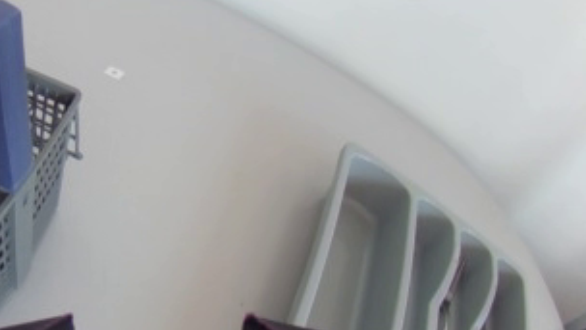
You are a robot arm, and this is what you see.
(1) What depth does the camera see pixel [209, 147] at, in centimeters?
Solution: The depth of pixel [209, 147] is 42.2 cm.
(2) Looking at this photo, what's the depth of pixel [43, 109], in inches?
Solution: In this image, the depth of pixel [43, 109] is roughly 8.9 in.
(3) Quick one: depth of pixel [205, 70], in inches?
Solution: From where the picture was taken, pixel [205, 70] is about 19.8 in away.
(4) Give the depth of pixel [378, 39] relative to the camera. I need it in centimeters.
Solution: Pixel [378, 39] lies at roughly 63.8 cm from the camera.
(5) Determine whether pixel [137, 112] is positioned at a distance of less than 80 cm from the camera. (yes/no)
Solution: Yes.
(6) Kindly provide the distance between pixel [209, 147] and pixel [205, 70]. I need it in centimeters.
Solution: The distance from pixel [209, 147] to pixel [205, 70] is 12.7 cm.
